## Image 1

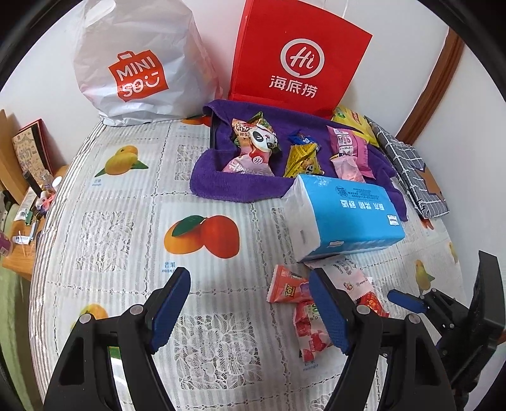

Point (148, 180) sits 9in from the camera.
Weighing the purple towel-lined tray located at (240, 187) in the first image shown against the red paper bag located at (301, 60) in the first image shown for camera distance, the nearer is the purple towel-lined tray.
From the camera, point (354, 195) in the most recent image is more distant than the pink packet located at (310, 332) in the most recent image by 2in.
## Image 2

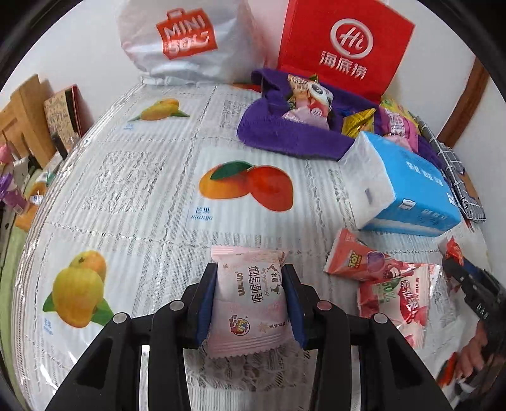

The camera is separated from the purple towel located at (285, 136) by 7in.
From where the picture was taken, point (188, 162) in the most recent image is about 7in away.
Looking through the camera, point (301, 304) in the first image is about 7in away.
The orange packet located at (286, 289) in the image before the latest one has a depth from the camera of 7in.
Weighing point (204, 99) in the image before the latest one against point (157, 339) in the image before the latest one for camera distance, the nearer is point (157, 339) in the image before the latest one.
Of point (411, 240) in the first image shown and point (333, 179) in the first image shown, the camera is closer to point (333, 179) in the first image shown.
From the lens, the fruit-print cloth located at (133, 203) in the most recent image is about 6in away.
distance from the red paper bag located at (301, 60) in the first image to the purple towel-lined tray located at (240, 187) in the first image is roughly 11in
